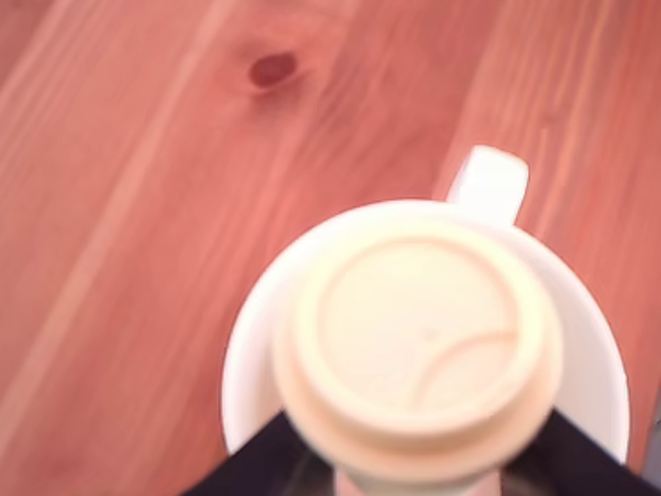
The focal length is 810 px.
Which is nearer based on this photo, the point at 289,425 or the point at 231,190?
the point at 289,425

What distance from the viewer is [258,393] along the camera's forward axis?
17.1 cm

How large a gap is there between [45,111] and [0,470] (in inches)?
4.26

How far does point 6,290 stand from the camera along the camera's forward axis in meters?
0.244

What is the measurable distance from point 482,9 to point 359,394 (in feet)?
0.726

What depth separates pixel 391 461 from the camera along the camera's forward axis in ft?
0.304

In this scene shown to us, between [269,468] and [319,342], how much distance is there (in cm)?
1.6

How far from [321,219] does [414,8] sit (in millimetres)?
86

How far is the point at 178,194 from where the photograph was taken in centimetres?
25.6

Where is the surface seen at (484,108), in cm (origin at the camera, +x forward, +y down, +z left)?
(27.1, -4.8, -5.2)

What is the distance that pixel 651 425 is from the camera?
0.244 meters

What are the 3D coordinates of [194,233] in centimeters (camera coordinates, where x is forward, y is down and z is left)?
(25.2, -0.5, 4.2)

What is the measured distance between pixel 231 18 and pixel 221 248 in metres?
0.082

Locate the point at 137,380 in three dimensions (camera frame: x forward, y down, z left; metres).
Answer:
(0.238, 0.038, 0.055)

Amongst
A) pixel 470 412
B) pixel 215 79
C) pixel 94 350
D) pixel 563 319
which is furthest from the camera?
pixel 215 79

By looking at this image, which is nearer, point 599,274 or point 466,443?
point 466,443

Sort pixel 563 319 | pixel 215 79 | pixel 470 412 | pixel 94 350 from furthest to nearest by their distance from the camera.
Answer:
pixel 215 79 → pixel 94 350 → pixel 563 319 → pixel 470 412

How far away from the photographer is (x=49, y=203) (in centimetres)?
25.2

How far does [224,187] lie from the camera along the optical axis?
0.257 metres

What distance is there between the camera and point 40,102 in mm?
262

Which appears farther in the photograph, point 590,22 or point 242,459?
point 590,22

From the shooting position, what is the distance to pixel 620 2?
287mm

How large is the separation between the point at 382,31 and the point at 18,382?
16.0 cm
